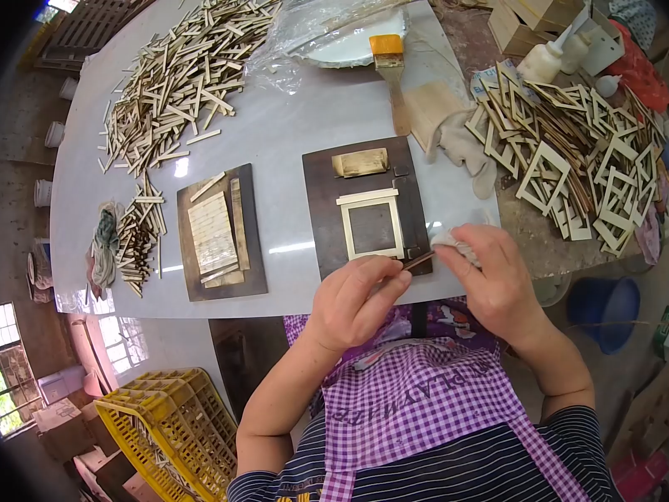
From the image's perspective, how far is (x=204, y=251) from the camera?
1.222 ft

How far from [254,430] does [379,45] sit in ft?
1.774

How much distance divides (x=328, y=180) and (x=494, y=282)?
23.6 centimetres

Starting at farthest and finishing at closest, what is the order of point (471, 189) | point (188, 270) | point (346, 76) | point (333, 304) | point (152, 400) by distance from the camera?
point (152, 400) > point (188, 270) > point (346, 76) > point (471, 189) > point (333, 304)

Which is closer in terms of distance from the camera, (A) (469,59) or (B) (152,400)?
(A) (469,59)

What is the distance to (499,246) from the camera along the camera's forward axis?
0.189 meters

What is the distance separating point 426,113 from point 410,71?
0.282 feet

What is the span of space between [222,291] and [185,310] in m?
0.104

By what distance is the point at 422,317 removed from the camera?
0.409 metres

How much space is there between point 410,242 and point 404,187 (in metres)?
0.072

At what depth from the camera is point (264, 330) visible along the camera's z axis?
1069 mm

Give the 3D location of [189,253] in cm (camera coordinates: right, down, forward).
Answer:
(-24.4, 0.3, 38.3)

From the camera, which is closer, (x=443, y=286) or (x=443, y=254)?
(x=443, y=254)

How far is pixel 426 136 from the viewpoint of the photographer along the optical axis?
12.37 inches

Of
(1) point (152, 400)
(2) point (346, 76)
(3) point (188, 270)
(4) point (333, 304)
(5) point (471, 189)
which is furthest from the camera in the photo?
(1) point (152, 400)

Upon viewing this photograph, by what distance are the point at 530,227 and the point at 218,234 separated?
0.475 m

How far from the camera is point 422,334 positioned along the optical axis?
395 mm

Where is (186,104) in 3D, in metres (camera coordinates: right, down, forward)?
(-0.277, -0.269, 0.359)

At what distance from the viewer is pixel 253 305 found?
373 millimetres

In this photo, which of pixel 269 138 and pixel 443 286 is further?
pixel 269 138

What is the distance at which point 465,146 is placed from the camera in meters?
0.283

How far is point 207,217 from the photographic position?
1.220 ft

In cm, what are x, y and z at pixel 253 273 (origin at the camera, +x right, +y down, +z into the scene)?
(-11.8, 3.3, 36.1)
